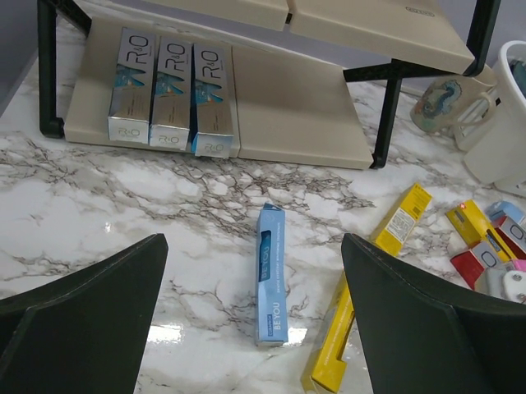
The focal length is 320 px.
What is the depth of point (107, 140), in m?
0.422
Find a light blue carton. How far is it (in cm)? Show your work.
Position in the image: (271, 297)
Edges: (271, 204), (271, 345)
Size in the image = 345 − 204 = 141 px
Physical size ≈ 16.8 cm
Depth = focal length × physical size ÷ size in the image = 320 × 16.8 ÷ 141 = 38.1 cm
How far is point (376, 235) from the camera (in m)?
0.468
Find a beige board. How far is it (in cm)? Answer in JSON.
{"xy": [297, 112], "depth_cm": 54.8}
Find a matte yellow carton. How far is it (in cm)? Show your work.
Position in the image: (389, 235)
Edges: (390, 210), (414, 226)
Size in the image = √((414 − 390)² + (226 − 210)²) = 29 px
Physical size ≈ 4.2 cm
Depth = focal length × physical size ÷ size in the image = 320 × 4.2 ÷ 29 = 46.3 cm
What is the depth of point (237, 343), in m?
0.362
